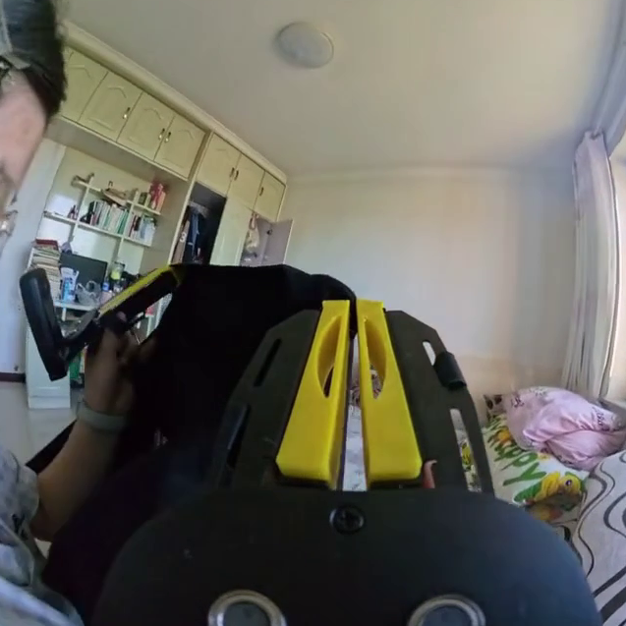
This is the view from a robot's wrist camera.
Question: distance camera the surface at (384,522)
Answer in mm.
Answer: 43 millimeters

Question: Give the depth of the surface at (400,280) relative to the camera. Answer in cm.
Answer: 232.0 centimeters

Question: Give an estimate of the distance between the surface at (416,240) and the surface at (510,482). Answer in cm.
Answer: 199.1 centimeters

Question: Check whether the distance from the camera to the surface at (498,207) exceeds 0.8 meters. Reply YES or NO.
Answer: YES

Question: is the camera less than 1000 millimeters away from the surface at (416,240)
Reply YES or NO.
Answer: NO

